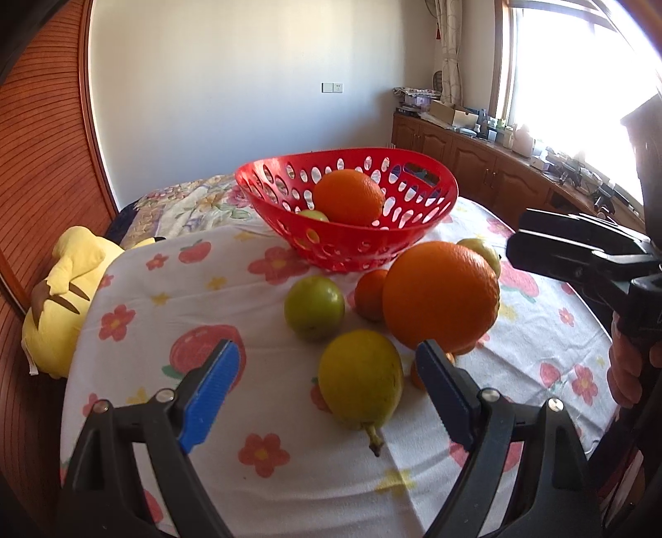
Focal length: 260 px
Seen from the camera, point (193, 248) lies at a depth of 31.5 cm.
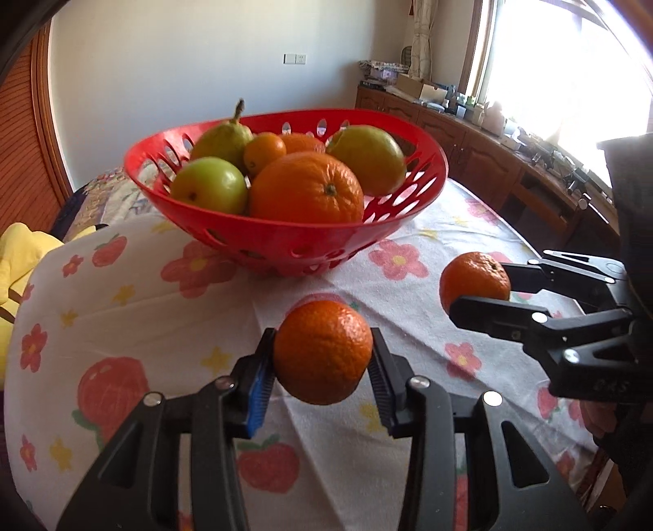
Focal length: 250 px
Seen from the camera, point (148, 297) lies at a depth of 16.8 cm.
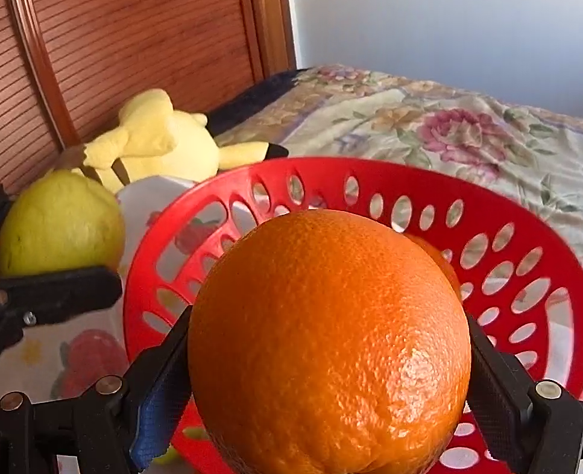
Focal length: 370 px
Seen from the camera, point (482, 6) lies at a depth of 136.5 cm.
